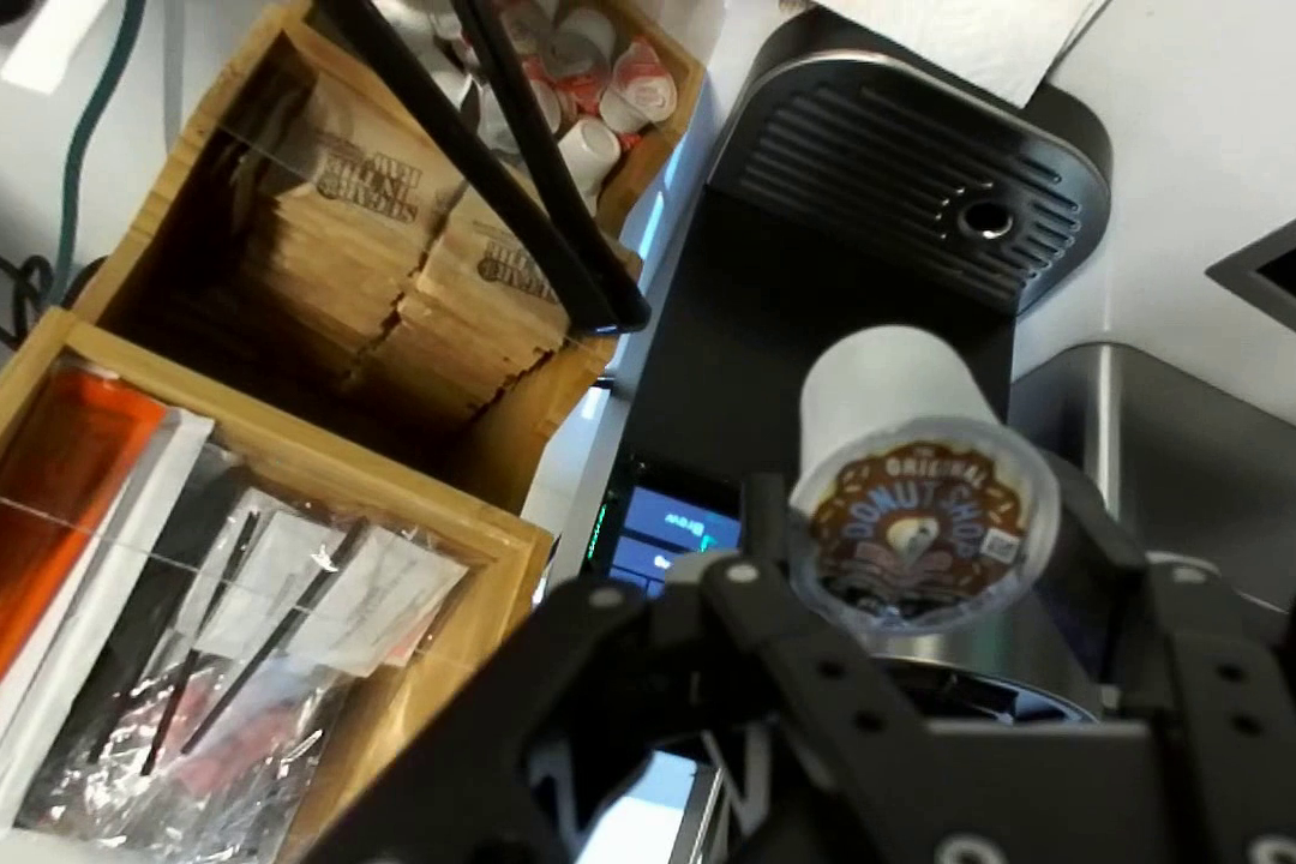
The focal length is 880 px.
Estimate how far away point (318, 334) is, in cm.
40.1
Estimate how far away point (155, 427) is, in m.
0.279
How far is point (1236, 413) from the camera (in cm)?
60.1
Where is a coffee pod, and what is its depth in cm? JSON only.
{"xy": [925, 499], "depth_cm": 15.0}
